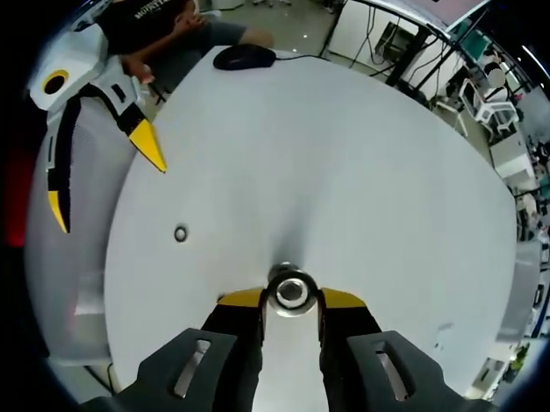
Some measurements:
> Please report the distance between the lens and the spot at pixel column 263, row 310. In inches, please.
3.3 inches
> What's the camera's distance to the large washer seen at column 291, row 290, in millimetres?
125 millimetres
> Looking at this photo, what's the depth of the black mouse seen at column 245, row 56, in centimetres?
24.2 centimetres
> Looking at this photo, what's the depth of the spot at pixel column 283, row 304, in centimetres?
12.0 centimetres
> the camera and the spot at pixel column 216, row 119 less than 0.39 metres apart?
yep
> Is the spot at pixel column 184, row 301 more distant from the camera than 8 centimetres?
yep
